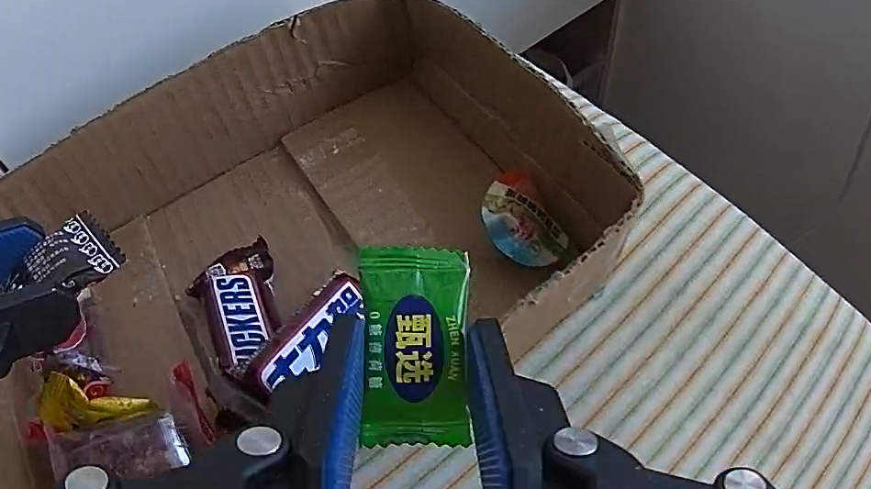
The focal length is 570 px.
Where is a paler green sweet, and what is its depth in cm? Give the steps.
Position in the image: (411, 289)
Edge pixels: (414, 247), (415, 442)
Apparent size = sqrt((415 - 414)**2 + (442 - 247)**2) = 195 px
Actual size ~ 4.4 cm
Distance from the camera = focal length * actual size / apparent size = 570 * 4.4 / 195 = 12.9 cm
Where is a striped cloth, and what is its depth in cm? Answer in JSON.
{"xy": [712, 355], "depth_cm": 20.1}
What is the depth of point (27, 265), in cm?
13.1
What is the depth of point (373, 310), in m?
0.12
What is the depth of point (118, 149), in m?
0.24
